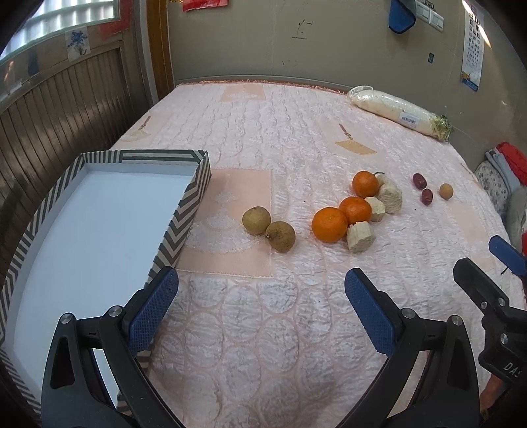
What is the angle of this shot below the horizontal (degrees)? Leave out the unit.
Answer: 51
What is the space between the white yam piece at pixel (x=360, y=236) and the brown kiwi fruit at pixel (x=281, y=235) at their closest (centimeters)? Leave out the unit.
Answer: 5
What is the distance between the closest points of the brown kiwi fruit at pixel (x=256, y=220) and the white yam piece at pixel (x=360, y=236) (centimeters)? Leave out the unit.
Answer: 7
